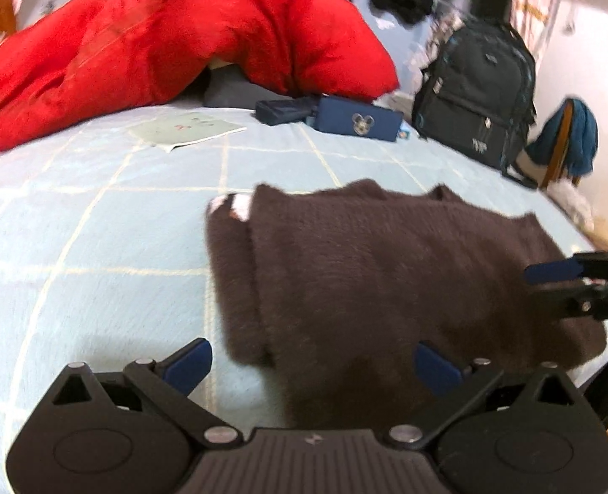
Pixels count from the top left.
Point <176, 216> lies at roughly 12.6 in from the camera.
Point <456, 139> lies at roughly 29.6 in from the camera.
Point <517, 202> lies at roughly 22.9 in from the camera.
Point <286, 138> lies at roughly 22.1 in from the camera.
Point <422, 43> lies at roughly 66.7 in from the camera.
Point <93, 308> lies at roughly 8.2 in from the camera.
